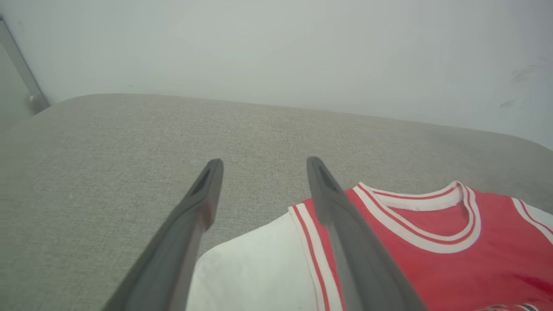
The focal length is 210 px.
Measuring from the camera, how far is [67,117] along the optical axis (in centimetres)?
32.1

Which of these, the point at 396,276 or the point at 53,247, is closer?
the point at 396,276

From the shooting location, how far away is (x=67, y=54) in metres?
0.520

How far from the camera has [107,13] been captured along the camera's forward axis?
1.528 ft

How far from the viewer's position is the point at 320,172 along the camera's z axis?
92 millimetres

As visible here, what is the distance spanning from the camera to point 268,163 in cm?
27.0

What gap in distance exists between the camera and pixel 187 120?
13.40 inches

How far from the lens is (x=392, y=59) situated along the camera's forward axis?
21.09 inches

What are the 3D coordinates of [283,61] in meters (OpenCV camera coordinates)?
(0.023, -0.224, 0.538)

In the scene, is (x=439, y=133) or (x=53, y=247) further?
(x=439, y=133)

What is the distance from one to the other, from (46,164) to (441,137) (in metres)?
0.611

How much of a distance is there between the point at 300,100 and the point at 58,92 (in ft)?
2.316

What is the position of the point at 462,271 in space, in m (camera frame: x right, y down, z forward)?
(0.166, 0.108, 0.176)

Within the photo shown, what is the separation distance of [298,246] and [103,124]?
1.076 feet

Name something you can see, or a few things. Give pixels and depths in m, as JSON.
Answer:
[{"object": "pale wall", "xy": [276, 52], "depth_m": 0.523}]

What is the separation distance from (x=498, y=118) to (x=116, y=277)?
3.266ft

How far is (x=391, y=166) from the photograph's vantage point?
0.972 feet

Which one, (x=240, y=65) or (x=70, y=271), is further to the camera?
(x=240, y=65)
